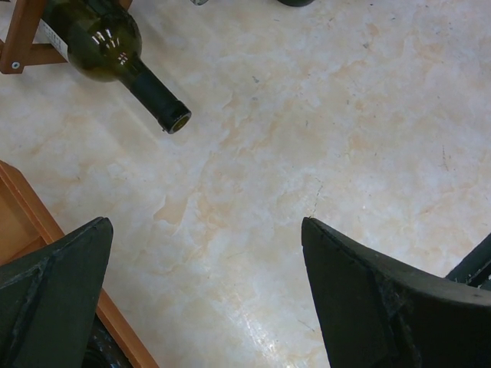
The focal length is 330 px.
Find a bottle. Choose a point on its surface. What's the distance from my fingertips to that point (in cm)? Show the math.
Where the fingertips would meet: pixel (204, 227), depth ≈ 14.9 cm
Bottle: pixel (90, 27), depth ≈ 29.3 cm
Ahead = object depth − fingertip depth = 29.3 − 14.9 = 14.4 cm
Right of the fingertips ≈ -10.2 cm
Down from the fingertips ≈ -15.9 cm
Straight-line distance = √(ahead² + right² + down²) = √(14.4² + (-10.2)² + (-15.9)²) = 23.8 cm
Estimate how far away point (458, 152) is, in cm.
39.8
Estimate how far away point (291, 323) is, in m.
0.35
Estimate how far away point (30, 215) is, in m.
0.31
